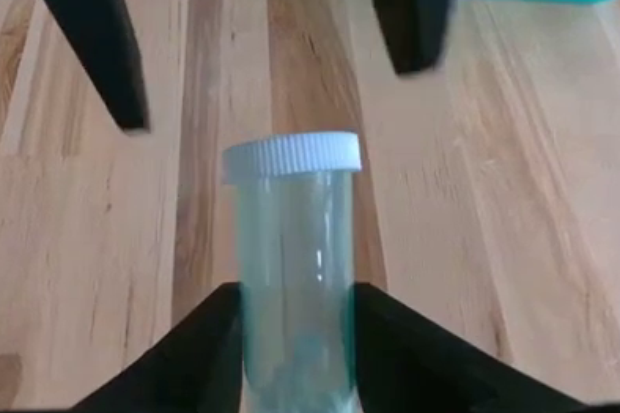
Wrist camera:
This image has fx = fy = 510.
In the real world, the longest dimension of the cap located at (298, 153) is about 2.6 cm.
